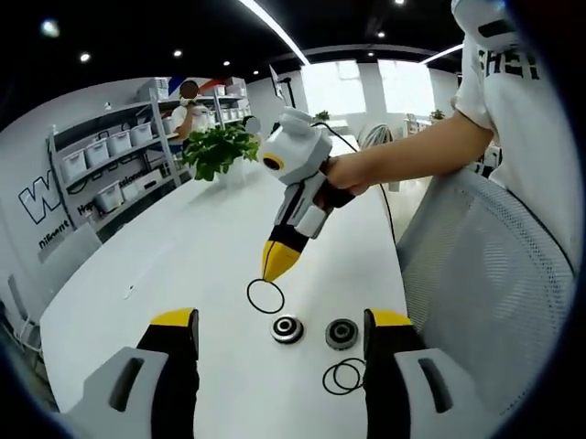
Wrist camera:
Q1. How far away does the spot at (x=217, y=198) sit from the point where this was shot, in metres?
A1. Its depth is about 0.773 metres.

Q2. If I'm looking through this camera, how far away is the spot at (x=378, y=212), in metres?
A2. Looks like 0.457 metres.

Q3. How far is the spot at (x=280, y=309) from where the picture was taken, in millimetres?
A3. About 275 millimetres.

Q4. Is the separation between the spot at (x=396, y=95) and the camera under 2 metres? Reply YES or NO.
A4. NO.

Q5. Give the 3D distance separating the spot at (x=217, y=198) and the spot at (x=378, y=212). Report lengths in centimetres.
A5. ~62.3 centimetres

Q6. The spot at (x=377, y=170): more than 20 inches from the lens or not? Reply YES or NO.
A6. NO.

